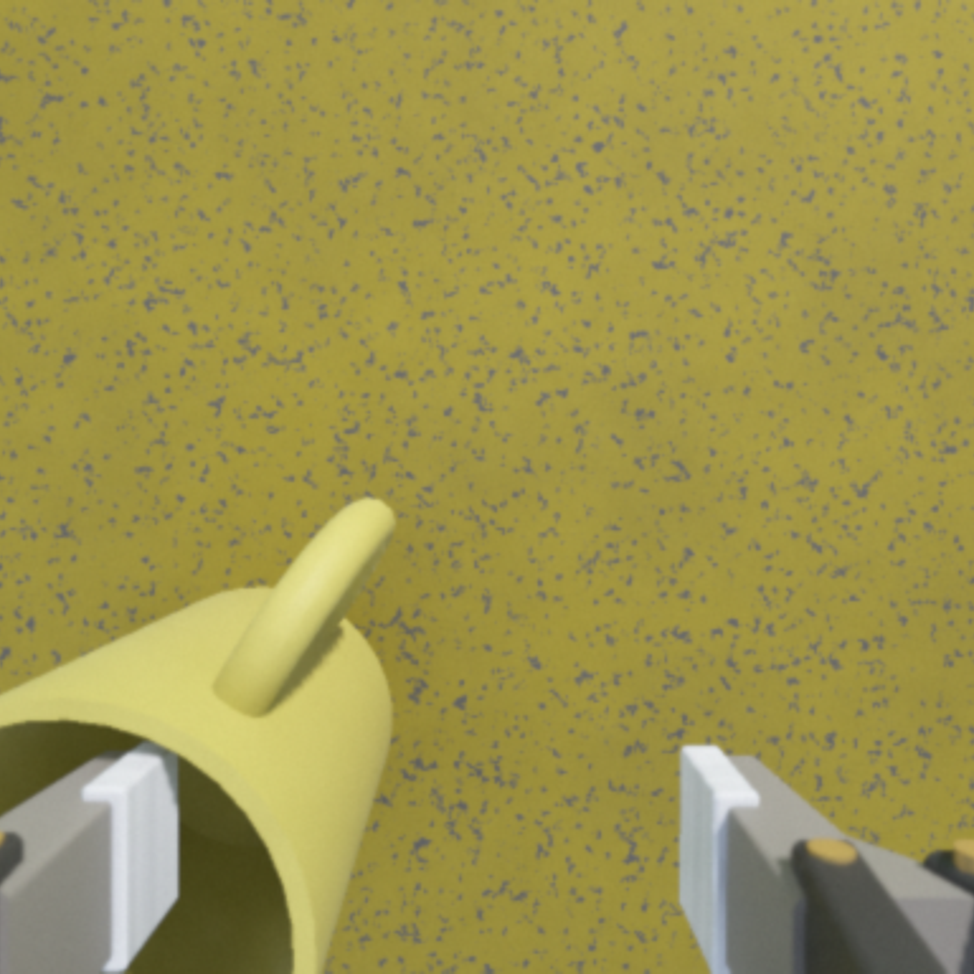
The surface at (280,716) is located 0.033 m from the end effector's fingertips.
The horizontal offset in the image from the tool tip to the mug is 0.031 m to the left.
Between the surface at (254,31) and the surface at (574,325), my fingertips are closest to the surface at (574,325).
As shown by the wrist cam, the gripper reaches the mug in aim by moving up.
